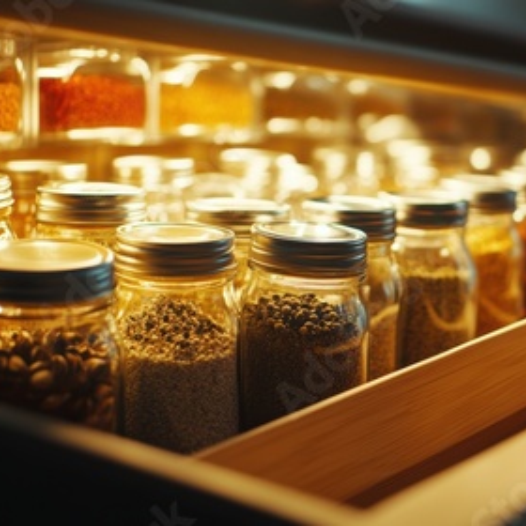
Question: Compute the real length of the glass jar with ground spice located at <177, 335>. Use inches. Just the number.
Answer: 4.3

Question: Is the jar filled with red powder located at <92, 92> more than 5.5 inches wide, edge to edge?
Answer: no

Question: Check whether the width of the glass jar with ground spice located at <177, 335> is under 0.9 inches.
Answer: no

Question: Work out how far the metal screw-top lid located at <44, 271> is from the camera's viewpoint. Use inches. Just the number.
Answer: 26.8

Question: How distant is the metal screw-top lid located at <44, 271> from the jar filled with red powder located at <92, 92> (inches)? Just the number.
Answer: 11.0

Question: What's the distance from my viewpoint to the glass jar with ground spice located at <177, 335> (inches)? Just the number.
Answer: 29.9

